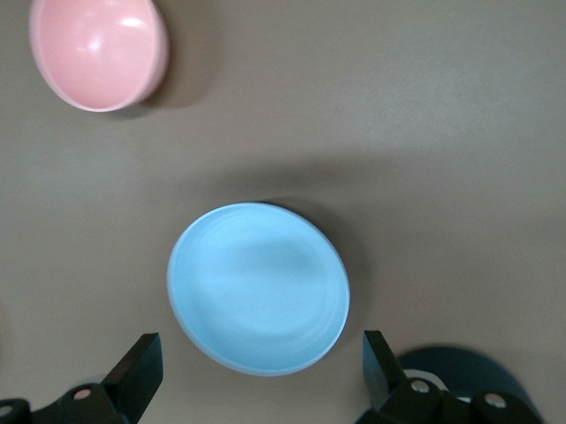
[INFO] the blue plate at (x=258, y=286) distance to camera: 0.386 metres
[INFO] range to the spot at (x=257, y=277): 0.384 metres
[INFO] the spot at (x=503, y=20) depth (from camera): 0.290 metres
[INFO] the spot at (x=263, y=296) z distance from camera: 0.387 metres
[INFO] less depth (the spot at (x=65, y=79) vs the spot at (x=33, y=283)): the spot at (x=65, y=79)
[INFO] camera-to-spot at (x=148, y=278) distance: 0.428 metres
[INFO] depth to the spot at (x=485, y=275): 0.333 metres
